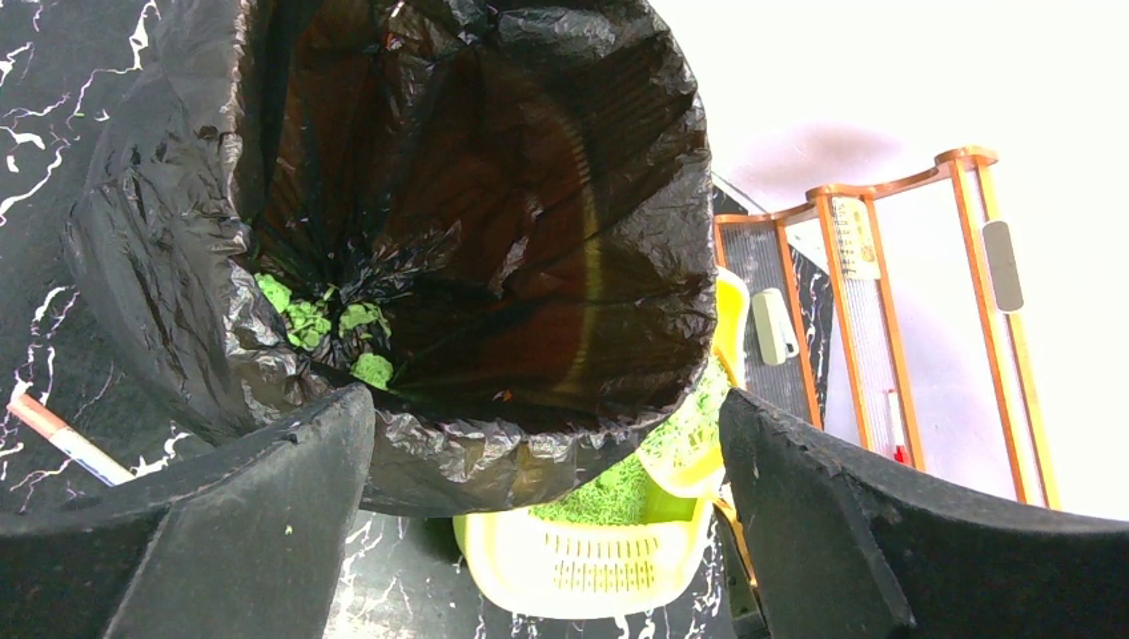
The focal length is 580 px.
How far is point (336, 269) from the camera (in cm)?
45.5
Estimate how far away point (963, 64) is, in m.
0.62
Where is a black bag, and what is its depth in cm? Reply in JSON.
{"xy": [433, 156], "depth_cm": 42.9}
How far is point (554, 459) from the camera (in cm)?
24.3
